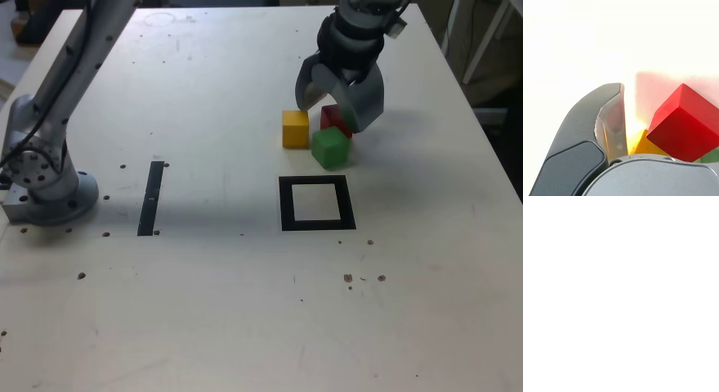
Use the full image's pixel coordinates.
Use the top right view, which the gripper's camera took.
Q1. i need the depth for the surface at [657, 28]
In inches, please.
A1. About 5.4 inches

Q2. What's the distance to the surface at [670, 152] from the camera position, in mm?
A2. About 137 millimetres

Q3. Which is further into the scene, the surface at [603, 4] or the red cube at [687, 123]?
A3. The surface at [603, 4]

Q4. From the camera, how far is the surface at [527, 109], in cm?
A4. About 24.9 centimetres

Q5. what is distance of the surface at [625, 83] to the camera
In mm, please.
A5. About 171 millimetres

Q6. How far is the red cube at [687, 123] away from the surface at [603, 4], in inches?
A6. About 4.5 inches

